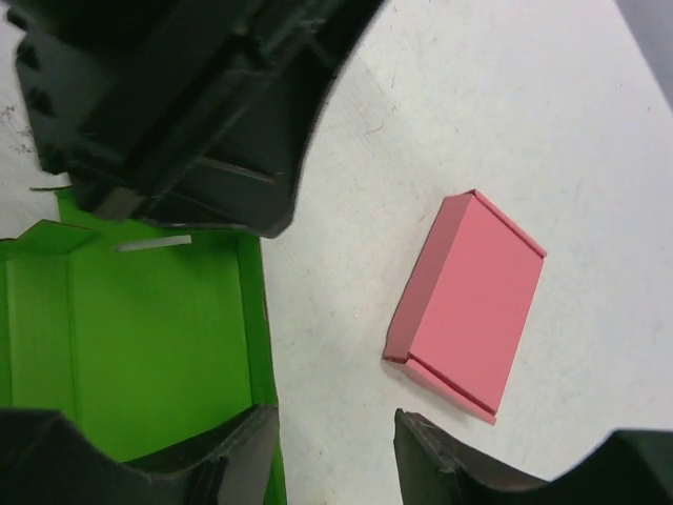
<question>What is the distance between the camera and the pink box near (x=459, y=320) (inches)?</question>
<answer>9.6 in</answer>
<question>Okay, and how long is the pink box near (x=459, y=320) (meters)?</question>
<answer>0.119 m</answer>
